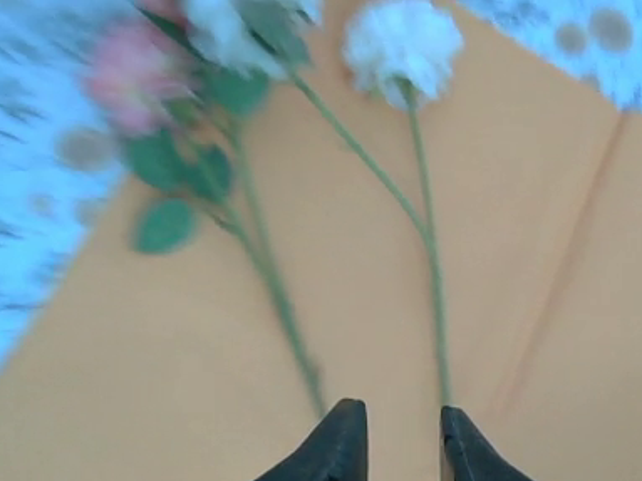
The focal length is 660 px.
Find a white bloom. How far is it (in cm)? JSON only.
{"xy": [399, 42], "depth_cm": 41.3}
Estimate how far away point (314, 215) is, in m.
0.425
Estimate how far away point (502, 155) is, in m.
0.471
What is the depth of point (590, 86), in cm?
50.2
